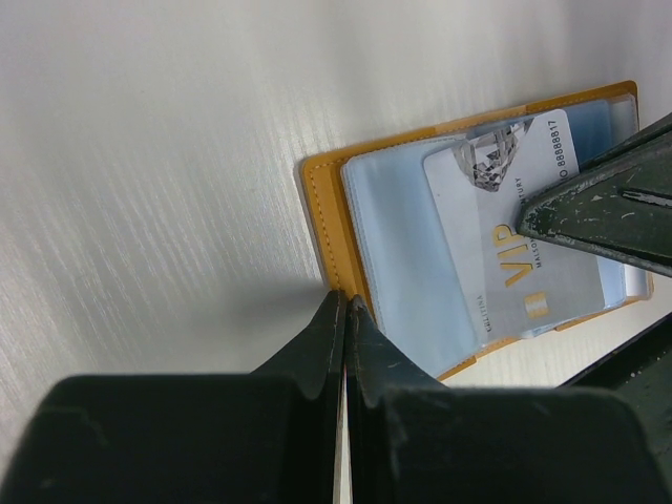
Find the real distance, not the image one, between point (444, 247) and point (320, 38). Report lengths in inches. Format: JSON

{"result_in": 3.4}

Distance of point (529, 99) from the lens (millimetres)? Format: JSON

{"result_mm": 178}

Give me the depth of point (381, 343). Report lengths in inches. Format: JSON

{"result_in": 3.8}

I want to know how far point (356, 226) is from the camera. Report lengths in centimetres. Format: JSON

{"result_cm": 14.4}

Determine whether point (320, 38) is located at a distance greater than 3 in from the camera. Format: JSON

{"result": true}

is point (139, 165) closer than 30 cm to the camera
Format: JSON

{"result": true}

